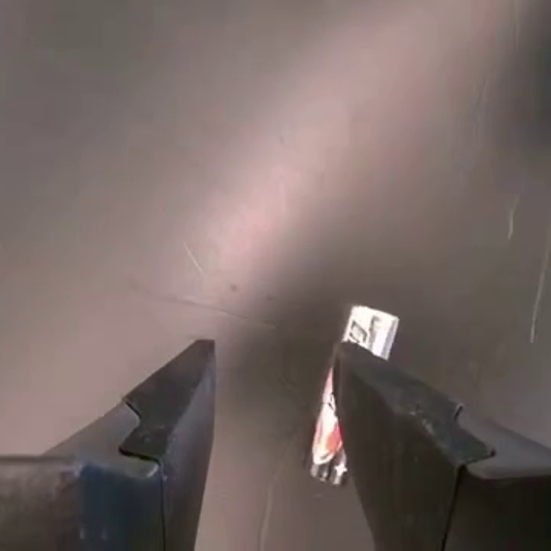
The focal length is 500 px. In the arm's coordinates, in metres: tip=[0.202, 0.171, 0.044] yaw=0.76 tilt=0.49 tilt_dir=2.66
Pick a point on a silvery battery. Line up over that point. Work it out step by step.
Silvery battery: pixel (371, 326)
Going straight down, the gripper lands at: (285, 360)
Error right in the image ≈ 0.024 m
Error up in the image ≈ 0.009 m
Image right, in the arm's axes = (cos(yaw), sin(yaw)) = (cos(0.76), sin(0.76)) = (0.725, 0.689)
Image up, in the arm's axes = (-sin(yaw), cos(yaw)) = (-0.689, 0.725)
Move = error right × image right + error up × image up = 0.024 × (0.725, 0.689) + 0.009 × (-0.689, 0.725) = (0.011, 0.023) m
Target = tip + move = (0.202, 0.171) + (0.011, 0.023) = (0.213, 0.194) m
Length of the move = √(0.011² + 0.023²) = 0.025 m
Lined up before the move (within 0.02 m)? 0.025 ≥ 0.02, so no
